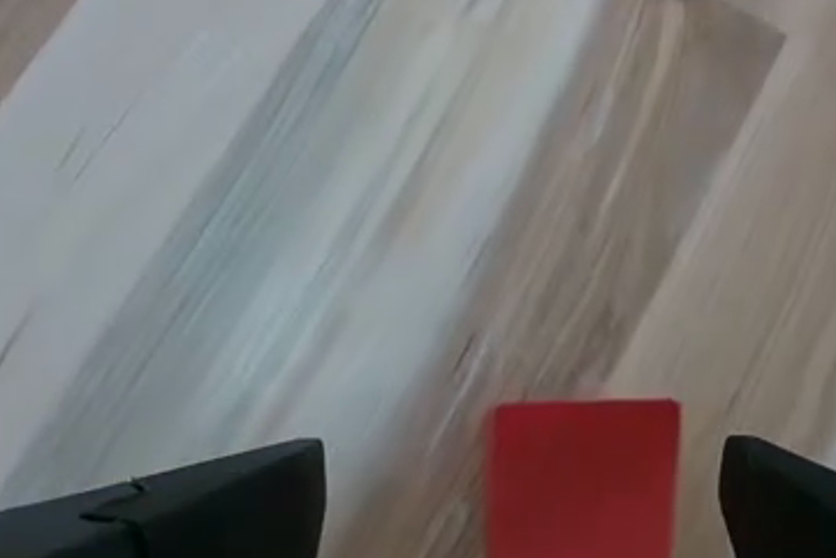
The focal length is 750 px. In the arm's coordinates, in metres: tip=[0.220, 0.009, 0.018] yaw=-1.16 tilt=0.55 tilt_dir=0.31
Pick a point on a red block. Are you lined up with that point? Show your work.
Red block: at (580, 482)
Spot straight below the gripper: (502, 478)
Gap right in the picture ≈ 0.015 m
Gap up in the picture ≈ 0.000 m
Picture right, in the arm's axes = (cos(yaw), sin(yaw)) = (cos(-1.16), sin(-1.16)) = (0.399, -0.917)
Picture up, in the arm's axes = (-sin(yaw), cos(yaw)) = (0.917, 0.399)
Move = gap right · picture right + gap up · picture up = 0.015 · (0.399, -0.917) + 0.000 · (0.917, 0.399) = (0.006, -0.014) m
Target = tip + move = (0.220, 0.009) + (0.006, -0.014) = (0.226, -0.005) m
Distance to move = √(0.006² + (-0.014)²) = 0.015 m
Lined up (within 0.02 m)? 0.015 < 0.02, so yes
